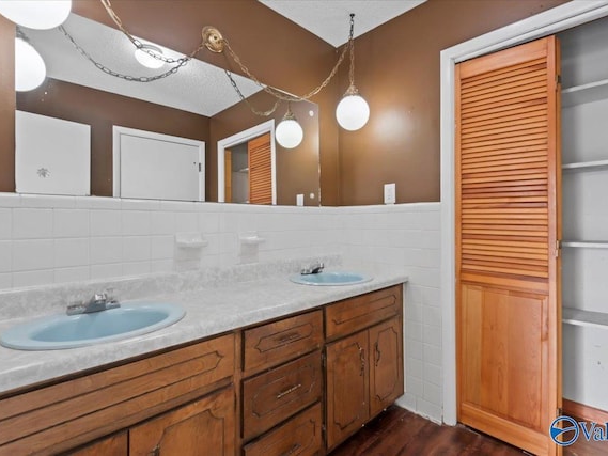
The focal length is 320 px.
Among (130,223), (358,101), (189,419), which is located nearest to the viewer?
(189,419)

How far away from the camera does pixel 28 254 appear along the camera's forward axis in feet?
4.02

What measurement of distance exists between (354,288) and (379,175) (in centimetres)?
92

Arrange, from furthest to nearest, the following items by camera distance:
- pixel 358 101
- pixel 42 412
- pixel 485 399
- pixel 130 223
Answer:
pixel 358 101 → pixel 485 399 → pixel 130 223 → pixel 42 412

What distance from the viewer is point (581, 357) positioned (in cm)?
184

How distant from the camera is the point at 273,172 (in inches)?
80.6

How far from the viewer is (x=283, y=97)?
213 centimetres

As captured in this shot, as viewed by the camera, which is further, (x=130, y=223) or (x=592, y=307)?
(x=592, y=307)

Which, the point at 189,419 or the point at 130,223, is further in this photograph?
the point at 130,223

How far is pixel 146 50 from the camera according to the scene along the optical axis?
5.07 ft

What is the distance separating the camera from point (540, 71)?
1544mm

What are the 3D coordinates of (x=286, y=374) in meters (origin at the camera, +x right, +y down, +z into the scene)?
(-0.07, 0.60, 1.34)

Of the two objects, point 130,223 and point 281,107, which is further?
point 281,107

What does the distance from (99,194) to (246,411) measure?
1.05 m

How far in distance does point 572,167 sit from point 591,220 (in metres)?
0.40

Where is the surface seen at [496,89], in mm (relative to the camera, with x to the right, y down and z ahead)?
(1028, -742, 1682)

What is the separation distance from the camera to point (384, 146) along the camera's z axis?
7.13ft

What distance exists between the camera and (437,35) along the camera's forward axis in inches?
74.7

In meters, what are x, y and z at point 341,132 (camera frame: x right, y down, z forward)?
(0.29, -0.73, 2.47)

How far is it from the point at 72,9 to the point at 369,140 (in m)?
1.69

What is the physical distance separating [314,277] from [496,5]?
179 centimetres

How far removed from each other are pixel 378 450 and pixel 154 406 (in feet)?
4.05

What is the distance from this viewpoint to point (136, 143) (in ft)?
4.94
